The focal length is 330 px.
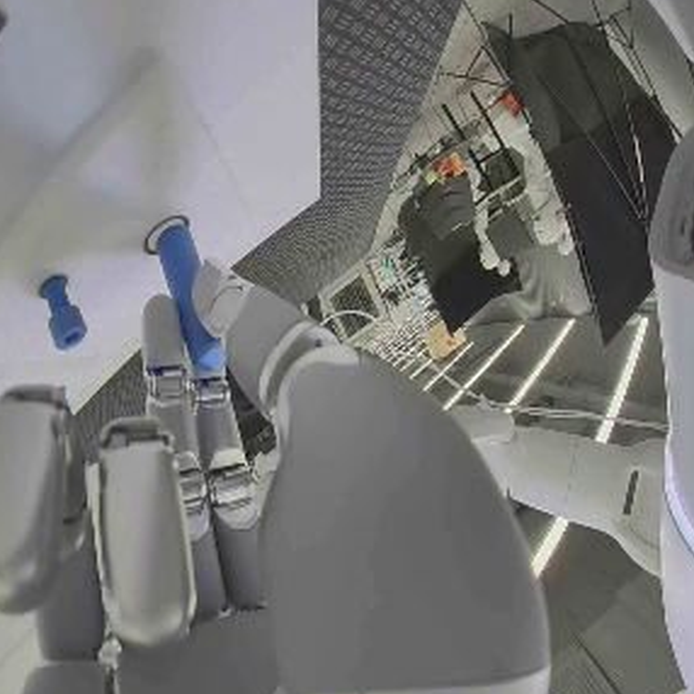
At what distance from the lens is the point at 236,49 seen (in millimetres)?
84

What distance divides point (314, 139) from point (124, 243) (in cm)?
10.5

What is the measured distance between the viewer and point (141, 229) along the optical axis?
0.114m

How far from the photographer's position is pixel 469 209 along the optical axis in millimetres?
1850

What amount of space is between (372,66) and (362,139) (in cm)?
6.4

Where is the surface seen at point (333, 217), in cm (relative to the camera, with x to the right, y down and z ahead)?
(-1.1, -9.9, 30.7)

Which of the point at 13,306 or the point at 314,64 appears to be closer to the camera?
the point at 13,306

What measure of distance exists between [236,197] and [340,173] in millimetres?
100

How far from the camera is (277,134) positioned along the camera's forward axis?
0.452ft

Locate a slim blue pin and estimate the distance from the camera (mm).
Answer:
[178, 292], 121 mm

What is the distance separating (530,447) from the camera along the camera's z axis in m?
0.415

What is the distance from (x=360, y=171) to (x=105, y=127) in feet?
0.684

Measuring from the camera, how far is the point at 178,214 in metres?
0.128

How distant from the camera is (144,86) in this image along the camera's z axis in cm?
6.9

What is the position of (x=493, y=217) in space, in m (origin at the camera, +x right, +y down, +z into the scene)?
(1.135, -0.813, 2.387)

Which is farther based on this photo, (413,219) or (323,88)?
(413,219)

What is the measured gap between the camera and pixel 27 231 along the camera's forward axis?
0.066 metres

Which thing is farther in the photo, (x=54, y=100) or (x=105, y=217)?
(x=105, y=217)
